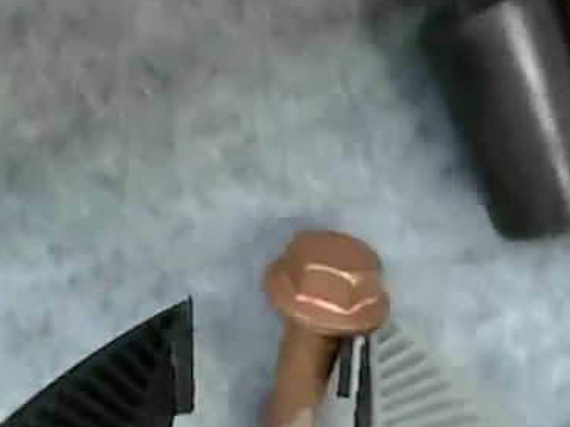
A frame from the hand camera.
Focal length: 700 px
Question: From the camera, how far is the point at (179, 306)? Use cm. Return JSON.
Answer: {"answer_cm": 11.6}

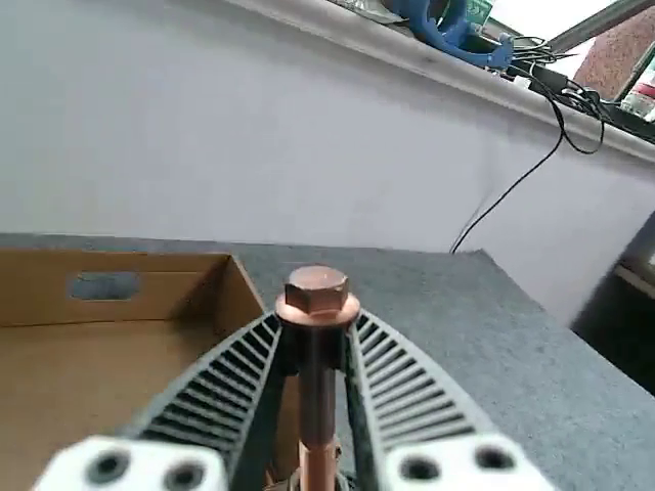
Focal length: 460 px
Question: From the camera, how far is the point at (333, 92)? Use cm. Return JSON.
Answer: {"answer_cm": 48.2}

